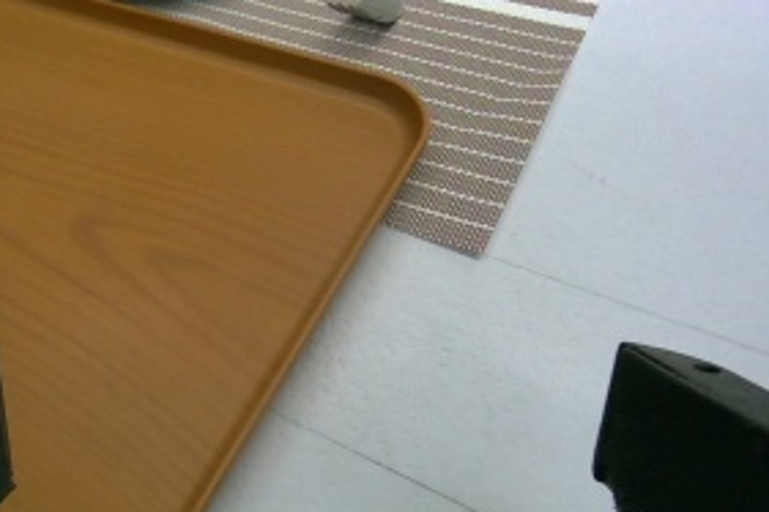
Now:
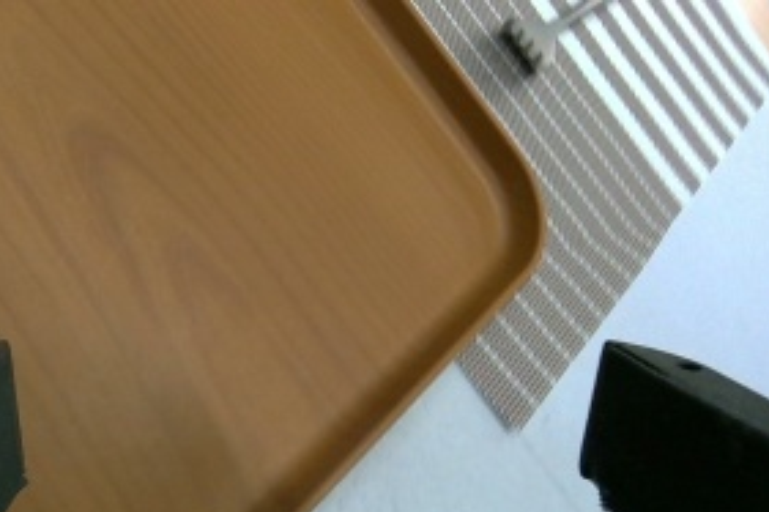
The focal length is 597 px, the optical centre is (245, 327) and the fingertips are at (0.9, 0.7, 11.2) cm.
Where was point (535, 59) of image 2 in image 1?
[391, 19]
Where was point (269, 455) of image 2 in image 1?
[265, 346]
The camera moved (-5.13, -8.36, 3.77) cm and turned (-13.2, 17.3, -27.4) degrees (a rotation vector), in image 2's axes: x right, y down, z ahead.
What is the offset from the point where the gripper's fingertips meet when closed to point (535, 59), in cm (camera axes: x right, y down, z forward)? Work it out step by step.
Same point in image 1: (391, 19)
Lens distortion: small
Corrected for the turn = (391, 19) rotated by (13.2, -17.3, 27.4) degrees = (389, -75)
Shift in x = 389 − 535 = -146 px
Pixels from centre = 389 − 245 = 144 px
Depth = (focal length × move right − pixels from centre × move ahead) / shift = (597 × (-5.13) − 144 × 3.77) / (-146) = (-3062.61 − 542.88) / (-146) = -3605.49 / (-146) = 24.7 cm
Right of the camera ≈ 12.1 cm
Down from the camera ≈ -11.2 cm
From the fingertips = (right, down, depth) − fingertips = (12.1, -11.2, 24.7) − (0.9, 0.7, 11.2) = (11.2, -11.9, 13.5) cm
Would closing now pinch that exact spot? no
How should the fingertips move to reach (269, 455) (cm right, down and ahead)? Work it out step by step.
Same point in image 1: (265, 346)
Lens distortion: small
Corrected for the turn = (265, 346) rotated by (13.2, -17.3, 27.4) degrees = (108, 172)
Shift in y = 172 − 455 = -283 px
Pixels from centre = 172 − 327 = -155 px
Depth = (focal length × move down − pixels from centre × move ahead) / shift = (597 × (-8.36) − (-155) × 3.77) / (-283) = (-4990.92 − (-584.35)) / (-283) = -4406.57 / (-283) = 15.6 cm
Right of the camera = (x − centre x) × depth / focal length = (269 − 245) × 15.6 / 597 = 0.6 cm
Down from the camera = (y − centre y) × depth / focal length = (455 − 327) × 15.6 / 597 = 3.3 cm
From the fingertips = (right, down, depth) − fingertips = (0.6, 3.3, 15.6) − (0.9, 0.7, 11.2) = (-0.3, 2.6, 4.4) cm
Would closing now pinch that exact spot? no
